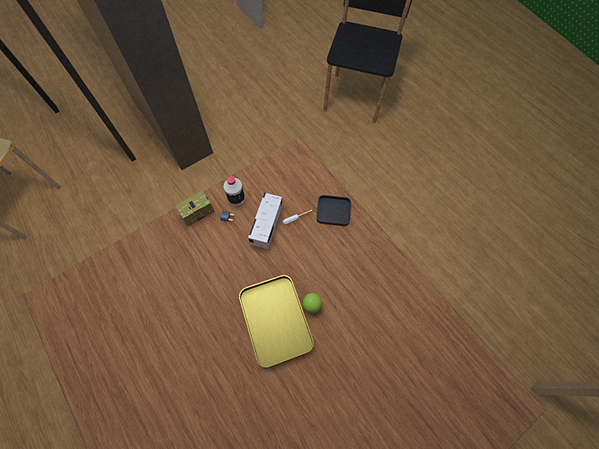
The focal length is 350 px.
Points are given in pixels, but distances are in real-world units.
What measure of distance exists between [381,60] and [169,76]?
4.308 feet

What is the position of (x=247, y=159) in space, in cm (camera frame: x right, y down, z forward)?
(-36.7, -45.7, 247.8)

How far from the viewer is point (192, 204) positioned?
4.275ft

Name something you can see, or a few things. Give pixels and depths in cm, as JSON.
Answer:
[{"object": "box", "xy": [195, 208], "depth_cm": 129.7}, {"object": "tray", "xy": [333, 210], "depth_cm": 138.1}, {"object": "bottle", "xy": [234, 191], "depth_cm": 129.4}]

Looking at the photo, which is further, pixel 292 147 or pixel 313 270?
pixel 292 147

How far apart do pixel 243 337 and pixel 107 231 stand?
4.961ft

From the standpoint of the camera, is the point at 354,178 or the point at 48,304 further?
the point at 354,178

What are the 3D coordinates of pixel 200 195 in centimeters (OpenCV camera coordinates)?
(-37.2, -10.8, 132.0)

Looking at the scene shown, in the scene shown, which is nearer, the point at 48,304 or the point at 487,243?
the point at 48,304

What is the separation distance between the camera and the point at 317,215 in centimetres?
135.2

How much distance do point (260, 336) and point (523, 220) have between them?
6.579 feet

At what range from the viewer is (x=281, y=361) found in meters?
1.12

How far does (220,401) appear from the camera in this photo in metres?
1.10

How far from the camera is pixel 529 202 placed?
237.1 centimetres

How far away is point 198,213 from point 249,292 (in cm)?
35.3

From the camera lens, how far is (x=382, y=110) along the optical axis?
2690mm

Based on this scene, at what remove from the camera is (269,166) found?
1.47m

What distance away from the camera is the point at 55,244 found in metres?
2.19
